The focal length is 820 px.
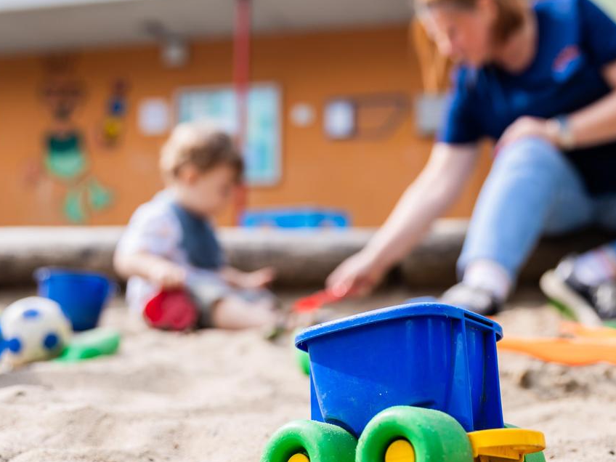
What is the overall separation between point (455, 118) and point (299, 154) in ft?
18.4

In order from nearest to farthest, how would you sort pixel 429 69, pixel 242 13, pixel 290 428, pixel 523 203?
pixel 290 428 < pixel 523 203 < pixel 429 69 < pixel 242 13

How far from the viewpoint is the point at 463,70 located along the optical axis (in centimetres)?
249

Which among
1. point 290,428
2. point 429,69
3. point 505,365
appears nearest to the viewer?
point 290,428

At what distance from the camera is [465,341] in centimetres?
85

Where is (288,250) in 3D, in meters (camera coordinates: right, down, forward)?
(-0.07, 0.08, 3.14)

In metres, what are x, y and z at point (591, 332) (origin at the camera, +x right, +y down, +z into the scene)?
(0.66, 0.24, 1.90)

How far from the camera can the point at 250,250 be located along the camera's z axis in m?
3.24

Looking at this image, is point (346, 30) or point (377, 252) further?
point (346, 30)

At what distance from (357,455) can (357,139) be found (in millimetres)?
7270

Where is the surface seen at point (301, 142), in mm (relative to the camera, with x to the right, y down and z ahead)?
(-67, -880, 8184)

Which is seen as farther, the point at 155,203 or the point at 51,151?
the point at 51,151

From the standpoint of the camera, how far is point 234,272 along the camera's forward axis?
3.23m

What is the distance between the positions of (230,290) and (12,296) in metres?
1.14

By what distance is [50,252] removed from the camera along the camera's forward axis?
3296 millimetres

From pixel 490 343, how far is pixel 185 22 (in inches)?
291

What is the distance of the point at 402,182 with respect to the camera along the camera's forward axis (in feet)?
25.7

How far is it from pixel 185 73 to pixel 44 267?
5.57 meters

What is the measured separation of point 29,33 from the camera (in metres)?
8.40

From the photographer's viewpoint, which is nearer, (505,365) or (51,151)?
(505,365)

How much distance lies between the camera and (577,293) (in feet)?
7.39

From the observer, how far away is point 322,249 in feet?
10.1

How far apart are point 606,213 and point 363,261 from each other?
2.55ft
